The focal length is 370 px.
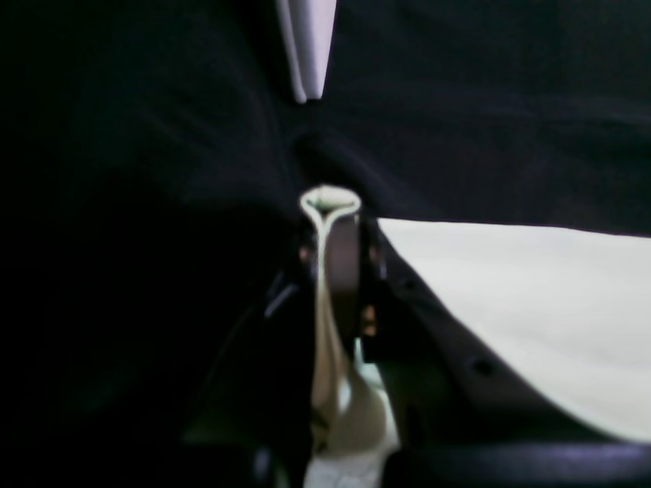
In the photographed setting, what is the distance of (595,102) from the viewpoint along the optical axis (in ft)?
0.755

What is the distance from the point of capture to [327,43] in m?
0.223

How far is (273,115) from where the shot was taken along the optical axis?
0.226 m

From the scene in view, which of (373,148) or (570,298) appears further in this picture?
(373,148)

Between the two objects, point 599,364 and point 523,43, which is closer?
point 599,364

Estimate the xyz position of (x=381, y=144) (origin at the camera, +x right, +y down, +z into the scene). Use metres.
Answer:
(0.036, -0.064, 0.237)

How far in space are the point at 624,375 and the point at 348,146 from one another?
7.44 inches

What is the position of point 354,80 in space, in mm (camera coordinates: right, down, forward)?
(20, -107, 241)

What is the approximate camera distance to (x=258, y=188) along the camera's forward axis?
0.213 meters

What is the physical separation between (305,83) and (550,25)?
0.176m

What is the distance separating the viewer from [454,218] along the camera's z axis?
0.739 ft

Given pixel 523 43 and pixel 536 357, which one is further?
pixel 523 43

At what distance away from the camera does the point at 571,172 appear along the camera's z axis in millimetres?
222

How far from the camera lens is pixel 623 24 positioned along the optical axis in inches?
9.50

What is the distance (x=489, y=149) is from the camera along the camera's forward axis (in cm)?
23.1

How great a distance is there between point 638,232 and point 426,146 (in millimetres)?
134

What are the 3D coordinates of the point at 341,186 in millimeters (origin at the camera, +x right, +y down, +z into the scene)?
(10, -36, 228)

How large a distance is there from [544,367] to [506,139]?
14.0 centimetres

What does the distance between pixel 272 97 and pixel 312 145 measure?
0.037 metres

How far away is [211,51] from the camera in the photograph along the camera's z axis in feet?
0.578

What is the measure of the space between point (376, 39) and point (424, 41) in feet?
0.108
